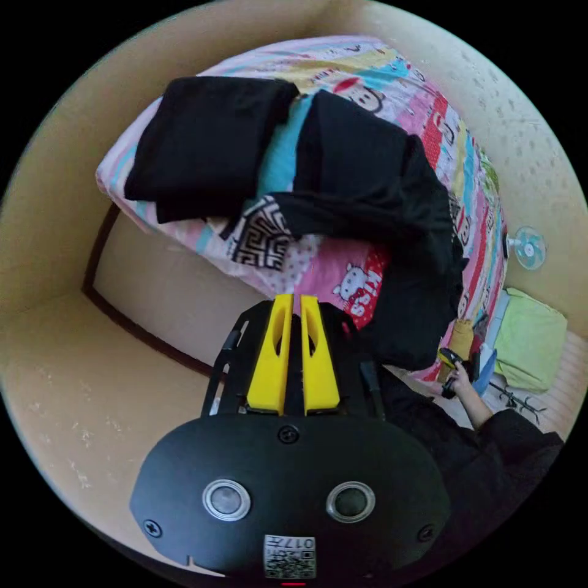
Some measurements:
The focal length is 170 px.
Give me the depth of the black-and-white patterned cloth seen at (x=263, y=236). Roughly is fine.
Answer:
About 31 centimeters.
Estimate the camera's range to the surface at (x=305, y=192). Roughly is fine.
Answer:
It's roughly 25 centimeters from the lens.
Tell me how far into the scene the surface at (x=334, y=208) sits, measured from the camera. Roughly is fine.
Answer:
Depth: 26 centimeters.
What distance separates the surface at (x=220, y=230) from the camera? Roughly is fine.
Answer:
Its depth is about 30 centimeters.
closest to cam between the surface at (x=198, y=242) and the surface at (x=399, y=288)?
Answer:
The closer one is the surface at (x=198, y=242).
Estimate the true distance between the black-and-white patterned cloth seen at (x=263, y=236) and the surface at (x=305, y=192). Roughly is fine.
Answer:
I'd say 11 centimeters.
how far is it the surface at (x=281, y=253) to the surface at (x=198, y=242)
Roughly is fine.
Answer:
Just about 17 centimeters.
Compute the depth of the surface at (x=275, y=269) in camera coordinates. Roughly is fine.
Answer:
It's 34 centimeters away.
